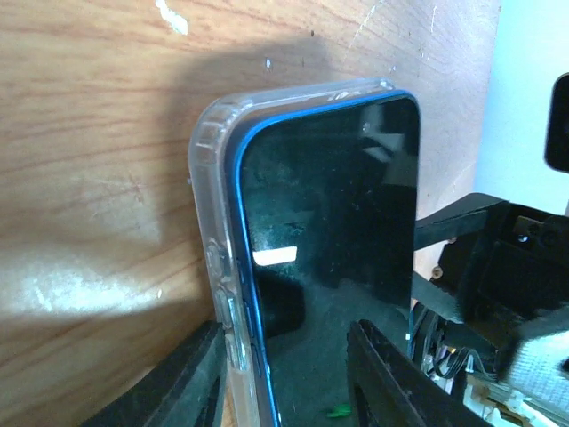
Which way and how far, on each of its three axes, should the hand travel to reach the phone at column 307, row 209? (in metres) Round it. Just the number. Positive means right and down and forward. Answer: [+0.00, -0.04, +0.01]
